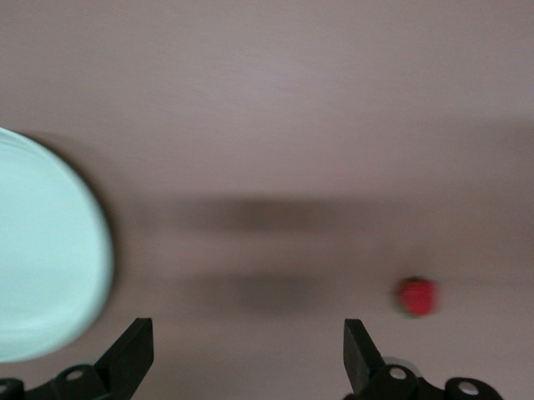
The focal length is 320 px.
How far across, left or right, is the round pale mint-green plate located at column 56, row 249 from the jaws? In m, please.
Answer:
left: 0.174
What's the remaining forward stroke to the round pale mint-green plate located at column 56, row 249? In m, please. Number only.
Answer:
0.113
